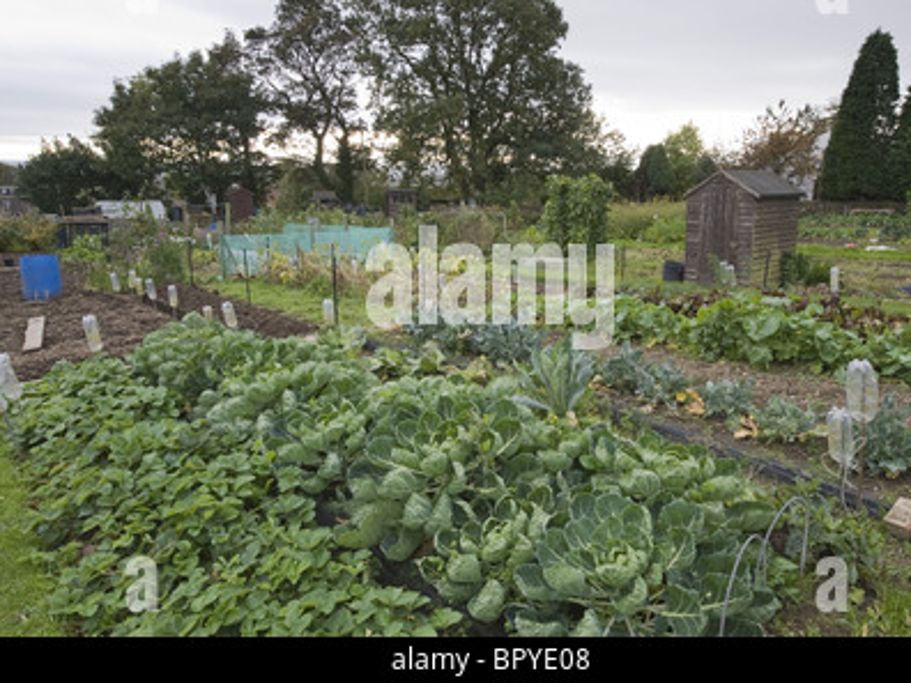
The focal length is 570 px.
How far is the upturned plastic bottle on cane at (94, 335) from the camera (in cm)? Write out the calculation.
Edge pixels: (88, 313), (97, 352)
Real size ≈ 30.5 cm
Apparent size = √((97 − 88)² + (352 − 313)²) = 40 px
Distance from the camera = focal length × real size ÷ apparent size = 570 × 30.5 ÷ 40 = 434.6 cm
